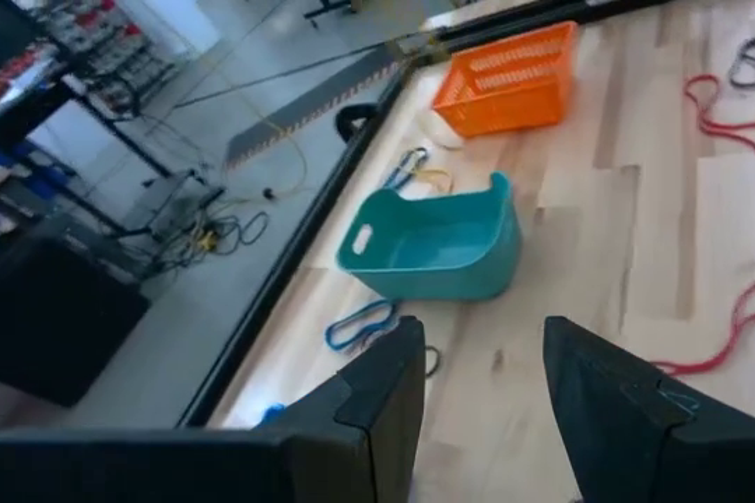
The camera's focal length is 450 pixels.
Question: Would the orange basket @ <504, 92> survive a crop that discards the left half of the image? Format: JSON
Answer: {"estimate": "yes"}

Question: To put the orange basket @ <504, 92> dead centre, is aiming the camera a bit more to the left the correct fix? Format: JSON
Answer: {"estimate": "no"}

